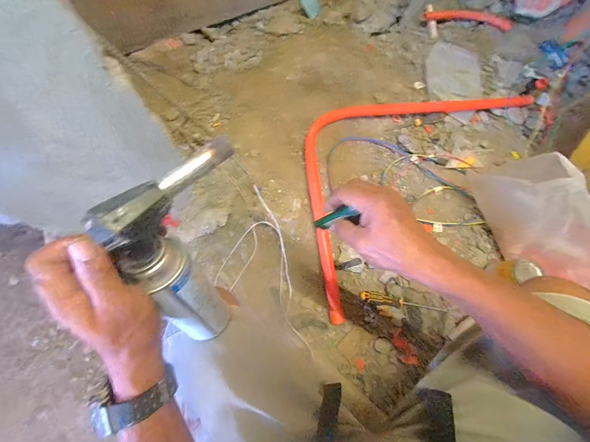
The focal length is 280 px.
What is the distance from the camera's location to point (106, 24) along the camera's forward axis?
94.9 centimetres

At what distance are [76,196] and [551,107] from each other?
4.386 ft

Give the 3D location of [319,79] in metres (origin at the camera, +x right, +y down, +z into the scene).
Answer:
(0.081, -0.463, 0.915)

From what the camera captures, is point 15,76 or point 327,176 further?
point 327,176

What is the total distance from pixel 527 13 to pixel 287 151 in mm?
1153

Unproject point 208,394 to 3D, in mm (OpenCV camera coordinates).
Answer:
(-117, 236, 380)

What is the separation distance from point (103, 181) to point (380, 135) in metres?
0.800

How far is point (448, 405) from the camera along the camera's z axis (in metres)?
0.389

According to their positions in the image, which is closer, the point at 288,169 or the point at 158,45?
the point at 288,169

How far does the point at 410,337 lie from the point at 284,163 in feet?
1.949

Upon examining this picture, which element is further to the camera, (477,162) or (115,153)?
(477,162)

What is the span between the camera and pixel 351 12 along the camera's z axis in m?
1.015

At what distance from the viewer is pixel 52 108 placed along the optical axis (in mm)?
338

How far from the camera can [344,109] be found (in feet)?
2.944

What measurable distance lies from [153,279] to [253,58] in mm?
994

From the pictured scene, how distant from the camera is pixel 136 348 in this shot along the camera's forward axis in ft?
0.821

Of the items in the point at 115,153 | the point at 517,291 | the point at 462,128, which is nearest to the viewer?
the point at 517,291

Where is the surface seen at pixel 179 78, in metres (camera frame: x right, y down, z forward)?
(-0.406, -0.501, 0.986)

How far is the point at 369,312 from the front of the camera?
0.743 metres

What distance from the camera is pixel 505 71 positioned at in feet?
3.441

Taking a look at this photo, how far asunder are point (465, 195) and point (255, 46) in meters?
0.904

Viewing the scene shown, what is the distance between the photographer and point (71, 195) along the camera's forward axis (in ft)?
1.396

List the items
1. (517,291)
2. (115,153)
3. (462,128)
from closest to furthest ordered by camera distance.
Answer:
(517,291) → (115,153) → (462,128)
